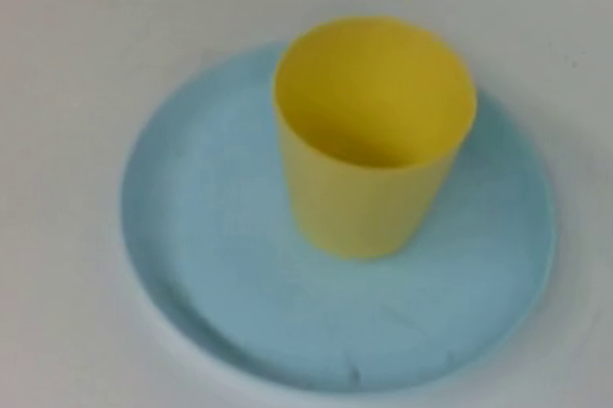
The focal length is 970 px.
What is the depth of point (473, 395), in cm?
39.3
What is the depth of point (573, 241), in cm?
43.1
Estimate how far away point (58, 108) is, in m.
0.444
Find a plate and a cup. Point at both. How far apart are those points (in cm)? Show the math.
Plate: pixel (294, 316), depth ≈ 40.3 cm
Cup: pixel (373, 95), depth ≈ 40.0 cm
Difference across the image ≈ 9.7 cm
Depth difference = 40.3 - 40.0 = 0.3 cm
Straight-line distance = sqrt(difference across the image^2 + depth difference^2) = sqrt(9.7^2 + 0.3^2) = 9.7 cm
